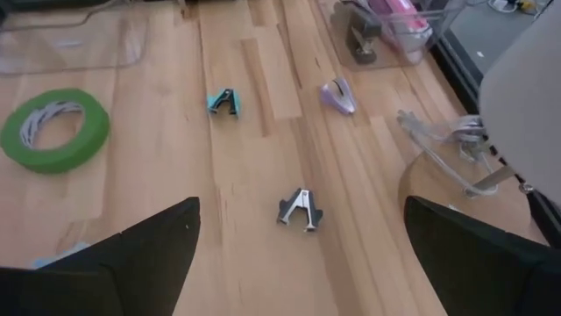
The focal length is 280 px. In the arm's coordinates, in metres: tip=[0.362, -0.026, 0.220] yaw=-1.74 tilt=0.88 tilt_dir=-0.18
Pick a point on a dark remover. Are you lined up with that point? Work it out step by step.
Dark remover: at (303, 198)
Spot straight below the gripper: (283, 281)
Offset right in the picture ≈ 0.025 m
Offset up in the picture ≈ 0.092 m
Picture right, in the arm's axes = (cos(yaw), sin(yaw)) = (cos(-1.74), sin(-1.74)) = (-0.168, -0.986)
Picture up, in the arm's axes = (-sin(yaw), cos(yaw)) = (0.986, -0.168)
Move = offset right × picture right + offset up × picture up = 0.025 × (-0.168, -0.986) + 0.092 × (0.986, -0.168) = (0.087, -0.040) m
Goal = tip + move = (0.362, -0.026) + (0.087, -0.040) = (0.449, -0.066) m
Distance to move = √(0.087² + (-0.040)²) = 0.096 m
Lined up (within 0.02 m)? 0.096 ≥ 0.02, so no
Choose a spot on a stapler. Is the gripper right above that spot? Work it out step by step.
Stapler: at (359, 39)
Spot straight below the gripper: (283, 281)
Offset right in the picture ≈ 0.123 m
Offset up in the picture ≈ 0.356 m
Picture right, in the arm's axes = (cos(yaw), sin(yaw)) = (cos(-1.74), sin(-1.74)) = (-0.168, -0.986)
Picture up, in the arm's axes = (-sin(yaw), cos(yaw)) = (0.986, -0.168)
Move = offset right × picture right + offset up × picture up = 0.123 × (-0.168, -0.986) + 0.356 × (0.986, -0.168) = (0.330, -0.181) m
Goal = tip + move = (0.362, -0.026) + (0.330, -0.181) = (0.692, -0.207) m
Distance to move = √(0.330² + (-0.181)²) = 0.376 m
Lined up (within 0.02 m)? 0.376 ≥ 0.02, so no
